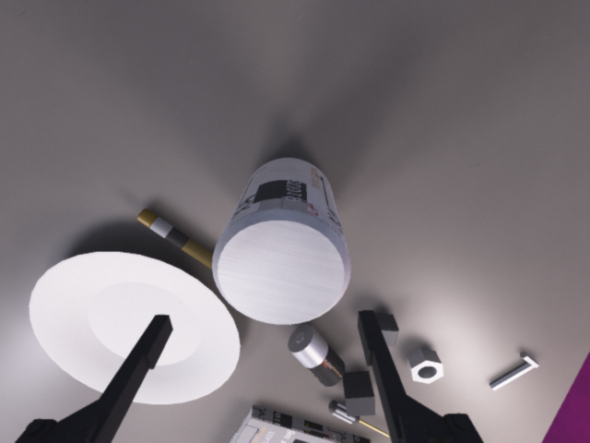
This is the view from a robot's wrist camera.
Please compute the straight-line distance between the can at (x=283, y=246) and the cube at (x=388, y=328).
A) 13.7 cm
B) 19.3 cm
B

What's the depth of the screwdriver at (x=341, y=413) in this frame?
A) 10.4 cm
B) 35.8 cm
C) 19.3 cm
B

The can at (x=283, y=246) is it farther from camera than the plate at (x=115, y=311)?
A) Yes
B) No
B

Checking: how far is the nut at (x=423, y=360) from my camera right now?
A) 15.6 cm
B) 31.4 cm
B

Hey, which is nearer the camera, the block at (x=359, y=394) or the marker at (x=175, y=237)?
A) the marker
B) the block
A

